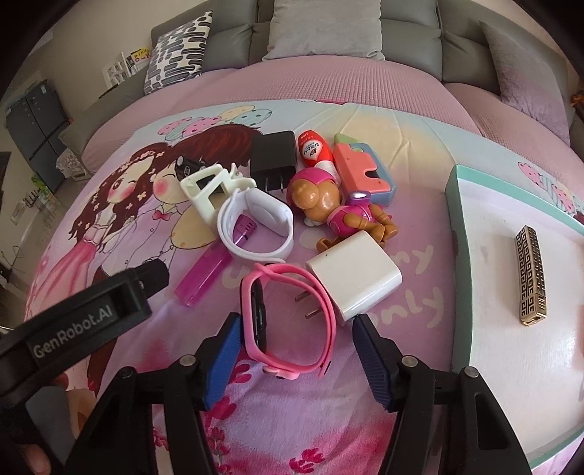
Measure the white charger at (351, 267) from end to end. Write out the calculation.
Physical span ≈ 4.1 cm
Edges: (337, 243), (374, 305)
Span in pixels = √((374 − 337)² + (305 − 243)²) = 72 px
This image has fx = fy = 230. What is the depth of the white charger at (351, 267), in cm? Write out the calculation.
Depth = focal length × physical span / span in pixels = 230 × 4.1 / 72 = 13.1 cm
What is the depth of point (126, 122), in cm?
54.5
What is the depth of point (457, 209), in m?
0.13
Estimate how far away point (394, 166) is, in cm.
18.8
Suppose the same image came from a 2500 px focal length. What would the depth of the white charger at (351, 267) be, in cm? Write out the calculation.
Depth = focal length × physical span / span in pixels = 2500 × 4.1 / 72 = 142.4 cm
